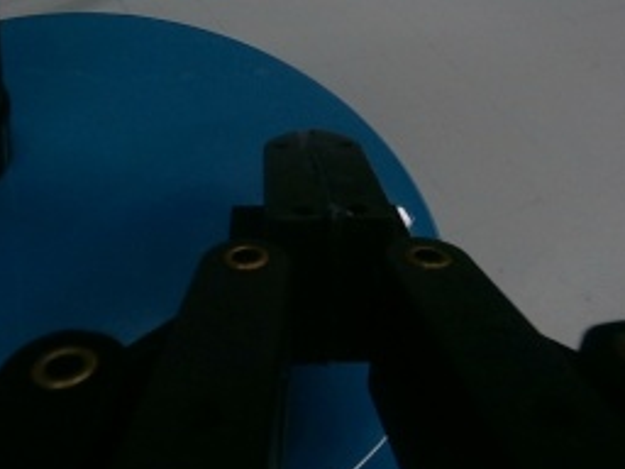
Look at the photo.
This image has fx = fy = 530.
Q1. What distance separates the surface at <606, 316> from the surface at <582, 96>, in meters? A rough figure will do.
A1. Best guess: 0.12 metres.

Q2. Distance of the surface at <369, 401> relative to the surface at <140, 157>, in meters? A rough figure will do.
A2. Around 0.07 metres.

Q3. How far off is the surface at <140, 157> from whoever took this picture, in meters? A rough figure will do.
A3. That's 0.11 metres.

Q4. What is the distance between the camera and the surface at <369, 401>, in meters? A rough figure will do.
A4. 0.10 metres.

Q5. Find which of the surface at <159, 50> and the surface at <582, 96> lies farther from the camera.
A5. It's the surface at <582, 96>.

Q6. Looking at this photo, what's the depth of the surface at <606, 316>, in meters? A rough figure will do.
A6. Depth: 0.17 metres.

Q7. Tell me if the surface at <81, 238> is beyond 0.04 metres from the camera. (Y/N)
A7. Y.

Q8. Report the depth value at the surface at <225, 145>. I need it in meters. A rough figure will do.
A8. Depth: 0.12 metres.

